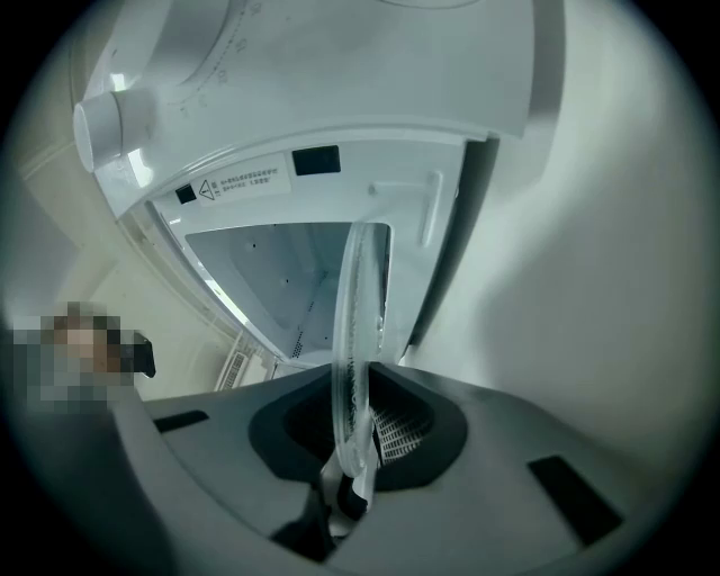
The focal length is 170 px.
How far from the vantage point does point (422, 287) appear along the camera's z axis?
116 mm

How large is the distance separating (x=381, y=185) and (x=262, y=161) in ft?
0.196

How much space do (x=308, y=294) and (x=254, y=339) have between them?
173 millimetres

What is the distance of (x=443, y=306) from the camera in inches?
5.36

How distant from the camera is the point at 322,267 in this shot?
0.459 metres

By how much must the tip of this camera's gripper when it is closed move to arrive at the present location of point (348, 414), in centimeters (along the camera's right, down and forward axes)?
(-0.1, 2.6, -1.8)

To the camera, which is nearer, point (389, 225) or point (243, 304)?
point (389, 225)

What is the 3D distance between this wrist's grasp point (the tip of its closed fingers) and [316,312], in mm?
307

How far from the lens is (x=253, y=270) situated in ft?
0.716

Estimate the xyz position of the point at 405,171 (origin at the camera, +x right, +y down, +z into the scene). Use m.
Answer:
(0.020, -0.050, 0.066)

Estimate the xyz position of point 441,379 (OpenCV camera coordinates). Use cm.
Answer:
(4.3, 5.1, 7.9)

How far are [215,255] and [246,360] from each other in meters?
3.728

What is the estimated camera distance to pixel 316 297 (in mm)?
423

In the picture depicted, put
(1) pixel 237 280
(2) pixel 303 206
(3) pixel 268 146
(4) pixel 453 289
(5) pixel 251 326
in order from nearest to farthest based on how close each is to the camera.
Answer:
(3) pixel 268 146 < (2) pixel 303 206 < (4) pixel 453 289 < (1) pixel 237 280 < (5) pixel 251 326

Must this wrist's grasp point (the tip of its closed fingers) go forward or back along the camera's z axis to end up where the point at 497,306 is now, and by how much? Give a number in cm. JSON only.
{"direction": "back", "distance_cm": 3.6}

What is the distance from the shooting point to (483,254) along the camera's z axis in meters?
0.083

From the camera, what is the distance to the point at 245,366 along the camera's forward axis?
2.779 m

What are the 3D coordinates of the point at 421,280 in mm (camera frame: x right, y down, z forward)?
(41, -3, 112)

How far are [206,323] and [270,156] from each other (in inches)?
135.11

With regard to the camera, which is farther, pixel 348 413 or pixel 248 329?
pixel 248 329

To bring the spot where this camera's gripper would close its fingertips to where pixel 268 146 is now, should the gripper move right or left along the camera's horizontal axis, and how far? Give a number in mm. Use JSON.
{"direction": "left", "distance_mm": 36}

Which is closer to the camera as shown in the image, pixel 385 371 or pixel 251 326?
pixel 385 371

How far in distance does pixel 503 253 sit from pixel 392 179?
63 millimetres

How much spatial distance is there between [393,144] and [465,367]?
0.428 feet

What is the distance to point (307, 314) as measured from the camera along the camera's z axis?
1.266 ft

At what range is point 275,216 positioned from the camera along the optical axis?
0.089 meters

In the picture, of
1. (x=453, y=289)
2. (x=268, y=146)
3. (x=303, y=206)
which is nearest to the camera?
(x=268, y=146)
